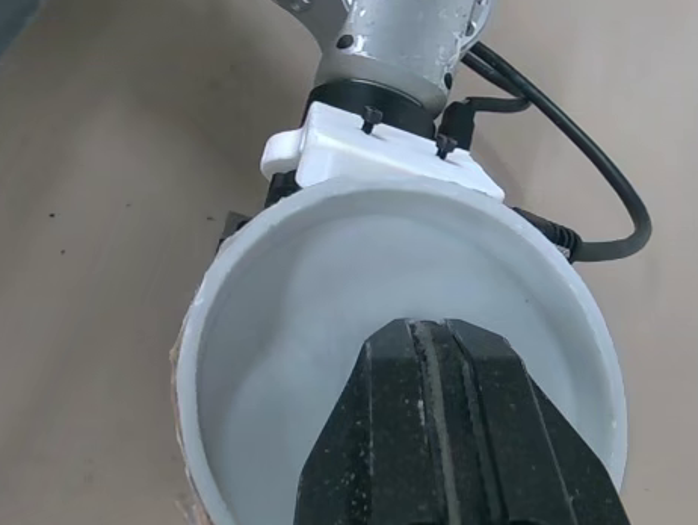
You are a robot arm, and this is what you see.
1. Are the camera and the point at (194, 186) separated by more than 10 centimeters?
Yes.
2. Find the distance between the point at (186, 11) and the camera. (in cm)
The point at (186, 11) appears at a camera distance of 26.8 centimeters.
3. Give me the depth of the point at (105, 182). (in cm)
The point at (105, 182) is at a depth of 22.7 centimeters.
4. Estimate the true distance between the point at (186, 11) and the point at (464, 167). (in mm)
The point at (186, 11) and the point at (464, 167) are 166 millimeters apart.
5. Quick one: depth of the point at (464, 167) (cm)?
In this image, the depth of the point at (464, 167) is roughly 17.0 centimeters.
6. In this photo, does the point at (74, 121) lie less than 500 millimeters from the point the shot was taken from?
Yes.
